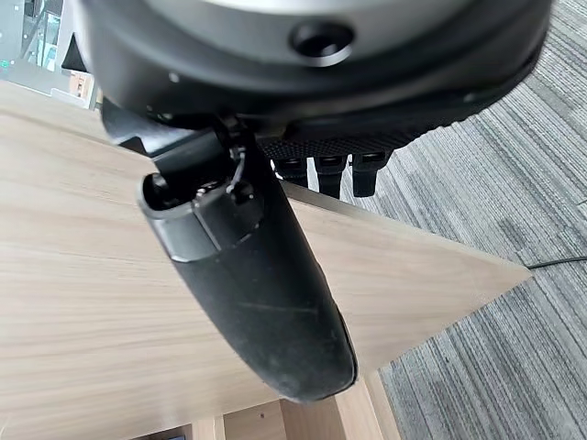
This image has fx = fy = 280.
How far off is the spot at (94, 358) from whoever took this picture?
176mm

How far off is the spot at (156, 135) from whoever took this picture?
55mm

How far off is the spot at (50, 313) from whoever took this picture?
129mm

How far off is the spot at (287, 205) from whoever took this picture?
62mm

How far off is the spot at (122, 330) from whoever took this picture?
161mm

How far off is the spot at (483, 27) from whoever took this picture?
43mm

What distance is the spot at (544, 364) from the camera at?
570mm

